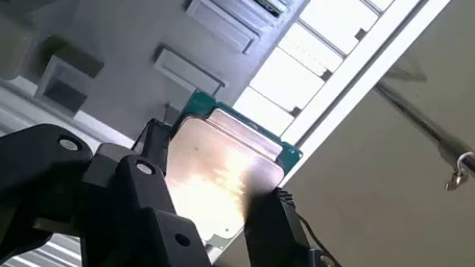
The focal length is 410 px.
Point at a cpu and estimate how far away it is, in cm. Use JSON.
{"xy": [224, 162], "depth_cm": 14.2}
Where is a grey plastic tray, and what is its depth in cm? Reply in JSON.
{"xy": [132, 9], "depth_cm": 31.2}
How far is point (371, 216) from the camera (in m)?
1.423
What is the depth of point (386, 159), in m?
1.302
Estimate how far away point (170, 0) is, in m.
0.309
